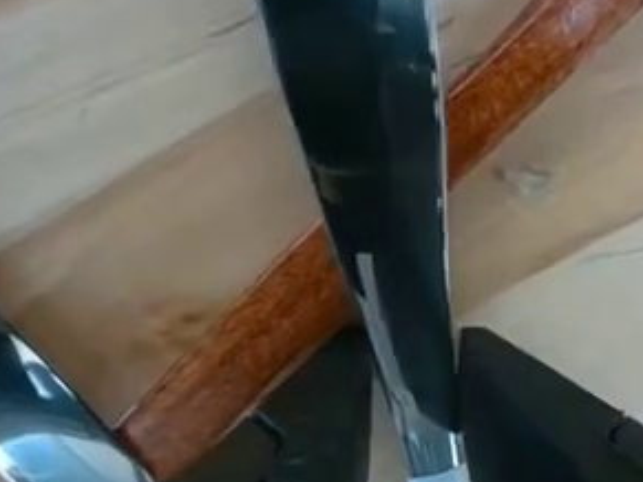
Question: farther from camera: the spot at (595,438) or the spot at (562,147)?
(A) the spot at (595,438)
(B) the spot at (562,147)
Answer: (B)

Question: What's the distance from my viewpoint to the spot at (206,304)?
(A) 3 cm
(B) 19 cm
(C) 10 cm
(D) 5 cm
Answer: (C)

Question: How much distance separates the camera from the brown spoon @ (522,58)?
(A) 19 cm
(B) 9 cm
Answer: (B)

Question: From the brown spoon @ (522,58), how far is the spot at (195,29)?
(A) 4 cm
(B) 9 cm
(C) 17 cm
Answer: (A)

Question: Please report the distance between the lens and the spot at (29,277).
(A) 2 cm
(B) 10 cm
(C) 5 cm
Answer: (B)

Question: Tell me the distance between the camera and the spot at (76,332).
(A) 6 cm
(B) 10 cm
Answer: (B)

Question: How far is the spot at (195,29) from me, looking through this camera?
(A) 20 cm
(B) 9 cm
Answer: (B)

